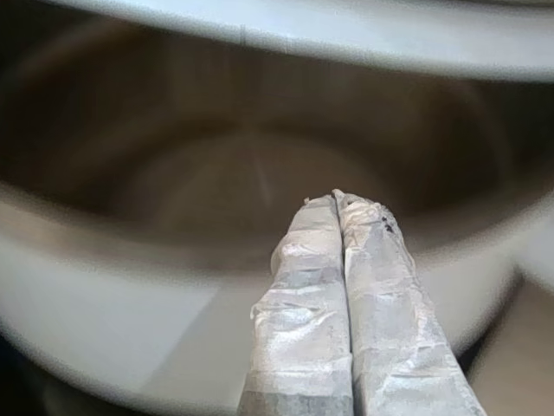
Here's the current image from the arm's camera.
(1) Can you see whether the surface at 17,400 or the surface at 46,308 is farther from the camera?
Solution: The surface at 17,400.
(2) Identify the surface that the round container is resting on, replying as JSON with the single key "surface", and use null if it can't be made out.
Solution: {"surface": null}
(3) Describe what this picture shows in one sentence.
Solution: Two gripper fingers wrapped in wrinkled, light grey tape point toward the open mouth of a large, round, white container with a dark brownish interior.
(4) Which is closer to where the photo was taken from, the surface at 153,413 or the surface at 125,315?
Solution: The surface at 125,315.
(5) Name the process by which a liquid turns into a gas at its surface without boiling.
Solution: Evaporation
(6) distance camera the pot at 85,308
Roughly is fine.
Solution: 18 cm.
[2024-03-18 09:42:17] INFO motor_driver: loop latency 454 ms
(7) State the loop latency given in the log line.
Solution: 454 ms
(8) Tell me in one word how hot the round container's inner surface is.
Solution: Unknown
